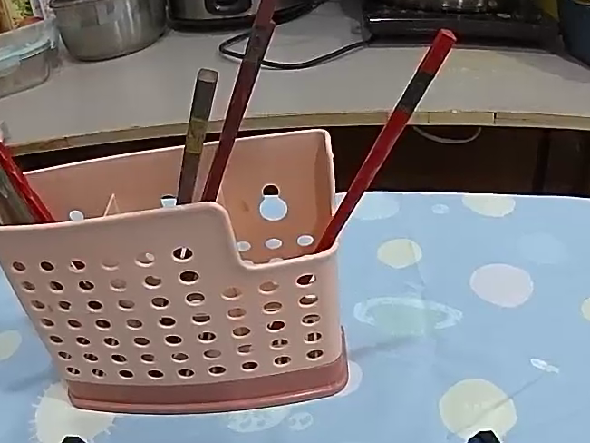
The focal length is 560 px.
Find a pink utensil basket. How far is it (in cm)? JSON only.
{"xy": [157, 306], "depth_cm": 28.8}
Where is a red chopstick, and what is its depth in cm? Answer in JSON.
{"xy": [444, 39], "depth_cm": 20.4}
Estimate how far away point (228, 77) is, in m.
0.657
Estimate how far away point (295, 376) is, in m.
0.331
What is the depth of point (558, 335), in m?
0.346
